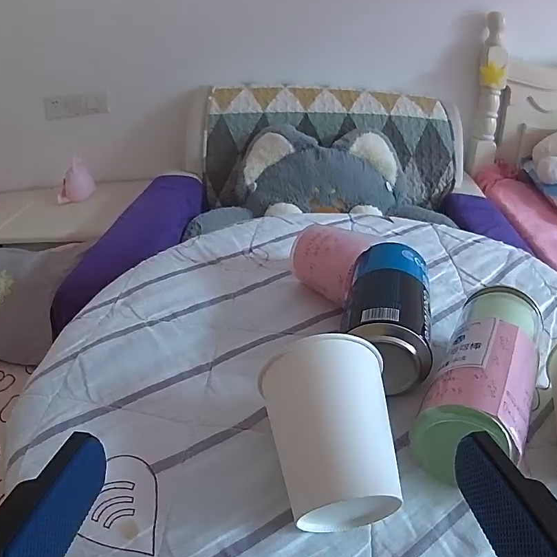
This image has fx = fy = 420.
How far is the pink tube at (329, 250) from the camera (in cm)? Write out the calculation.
Physical size ≈ 5.6 cm
Edge pixels: (310, 289), (341, 228)
Size in the image = √((341 − 310)² + (289 − 228)²) = 68 px
Distance from the camera = focal length × physical size / size in the image = 420 × 5.6 / 68 = 34.6 cm
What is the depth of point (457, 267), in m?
0.410
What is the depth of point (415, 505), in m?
0.206
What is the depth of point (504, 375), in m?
0.202
